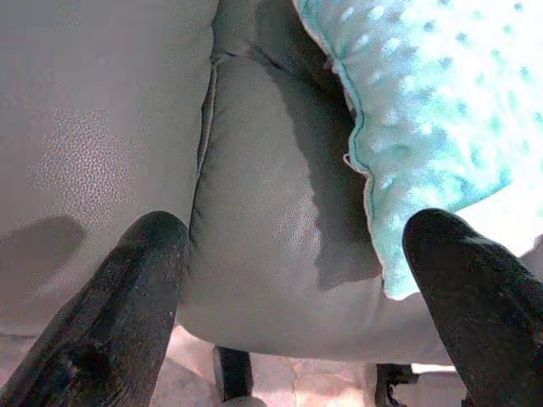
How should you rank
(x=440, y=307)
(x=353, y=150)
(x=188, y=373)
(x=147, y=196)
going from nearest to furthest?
1. (x=440, y=307)
2. (x=147, y=196)
3. (x=353, y=150)
4. (x=188, y=373)

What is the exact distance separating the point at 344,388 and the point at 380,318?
0.51 metres

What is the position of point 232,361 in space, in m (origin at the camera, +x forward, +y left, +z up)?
(0.625, 0.080, -0.285)

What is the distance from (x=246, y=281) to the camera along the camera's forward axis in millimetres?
247

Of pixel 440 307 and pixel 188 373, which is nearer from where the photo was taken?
pixel 440 307

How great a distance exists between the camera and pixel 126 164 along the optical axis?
0.18m

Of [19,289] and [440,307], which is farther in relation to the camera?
[19,289]

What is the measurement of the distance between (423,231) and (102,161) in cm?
14.7

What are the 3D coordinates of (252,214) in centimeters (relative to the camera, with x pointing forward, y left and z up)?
(24.3, 1.7, -0.7)

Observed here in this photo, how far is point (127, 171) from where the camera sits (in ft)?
0.58

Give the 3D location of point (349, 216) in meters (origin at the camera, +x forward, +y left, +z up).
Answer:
(0.250, -0.053, -0.008)

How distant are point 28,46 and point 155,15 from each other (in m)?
0.07

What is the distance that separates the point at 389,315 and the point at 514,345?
215 mm

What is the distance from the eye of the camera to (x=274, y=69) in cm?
27.3

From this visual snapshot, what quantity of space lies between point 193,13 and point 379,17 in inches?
4.70

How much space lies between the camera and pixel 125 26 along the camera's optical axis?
174 millimetres

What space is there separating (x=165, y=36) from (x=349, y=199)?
160mm

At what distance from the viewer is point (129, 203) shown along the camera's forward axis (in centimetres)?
17.9

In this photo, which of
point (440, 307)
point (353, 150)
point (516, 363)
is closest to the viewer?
point (516, 363)

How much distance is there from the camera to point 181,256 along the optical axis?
10.0cm

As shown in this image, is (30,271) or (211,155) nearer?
(30,271)

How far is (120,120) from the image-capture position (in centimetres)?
17.1

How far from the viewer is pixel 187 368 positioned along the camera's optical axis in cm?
64.4
